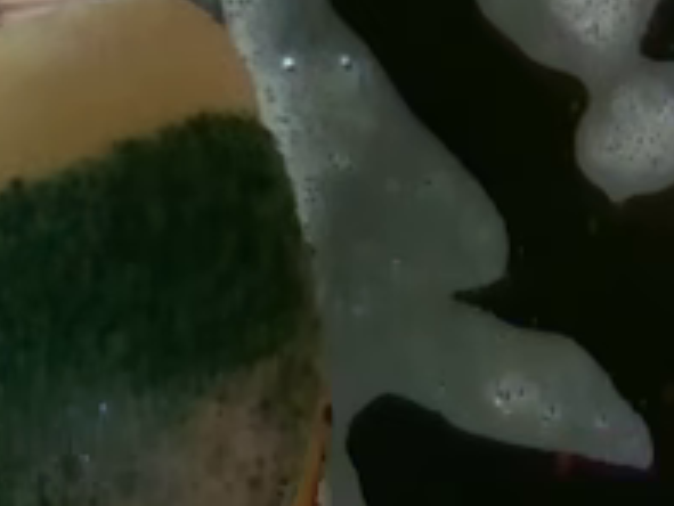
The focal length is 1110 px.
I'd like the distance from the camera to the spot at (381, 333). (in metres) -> about 0.23 m
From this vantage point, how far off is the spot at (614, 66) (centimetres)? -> about 22 cm
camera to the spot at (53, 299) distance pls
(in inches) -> about 3 in
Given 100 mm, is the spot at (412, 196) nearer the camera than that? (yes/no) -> no
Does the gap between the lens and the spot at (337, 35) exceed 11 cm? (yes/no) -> yes
